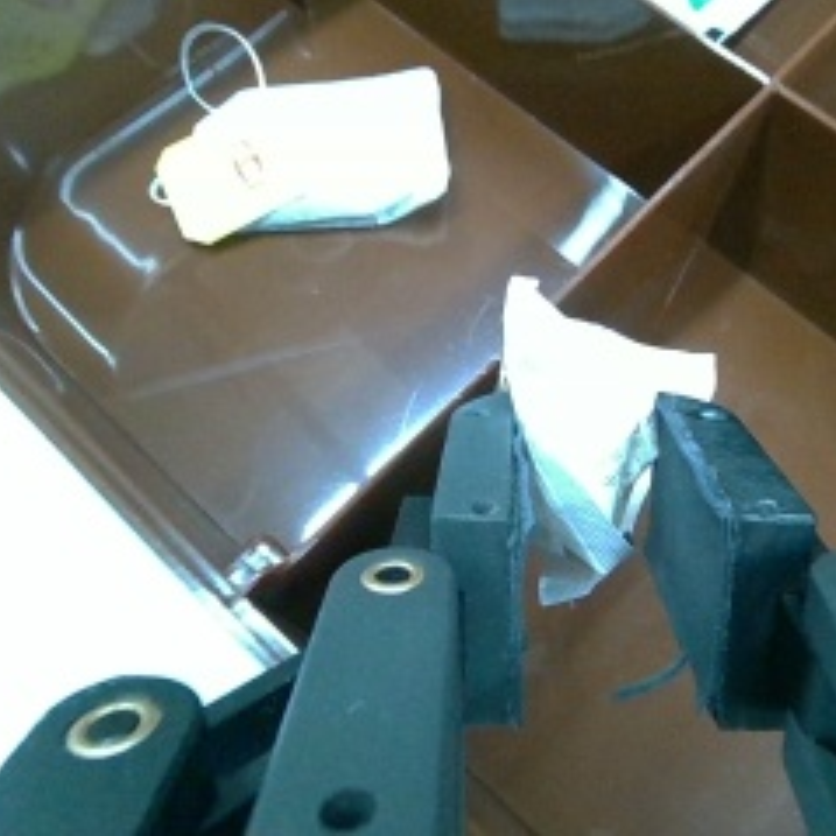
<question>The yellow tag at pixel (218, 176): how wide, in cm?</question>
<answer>That'd be about 2.6 cm.</answer>
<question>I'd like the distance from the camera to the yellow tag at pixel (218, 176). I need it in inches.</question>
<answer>I'd estimate 6.7 in.</answer>
